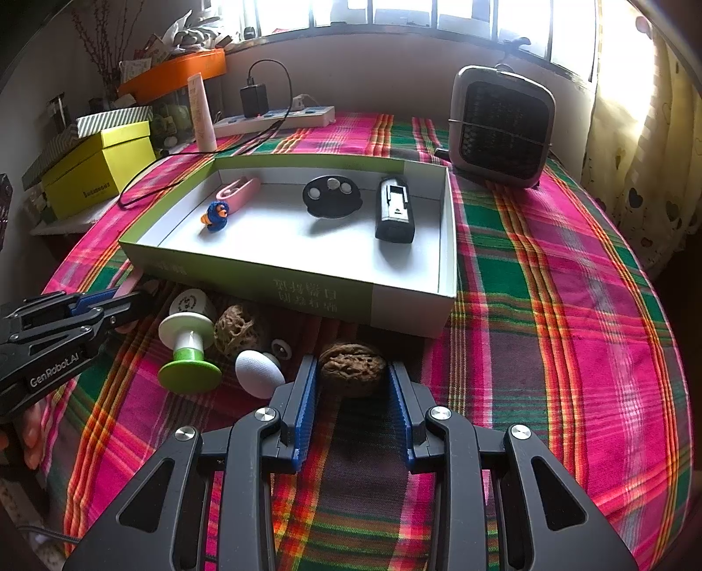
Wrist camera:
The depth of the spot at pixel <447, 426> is 7.1 cm.
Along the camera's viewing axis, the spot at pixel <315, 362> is 11.2 cm out.
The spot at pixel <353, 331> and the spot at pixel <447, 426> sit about 8.1 cm from each other.
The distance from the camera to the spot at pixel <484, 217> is 21.2 cm.
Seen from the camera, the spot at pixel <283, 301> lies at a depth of 14.4 cm.
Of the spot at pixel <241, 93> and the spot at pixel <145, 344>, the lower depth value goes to the spot at pixel <145, 344>.
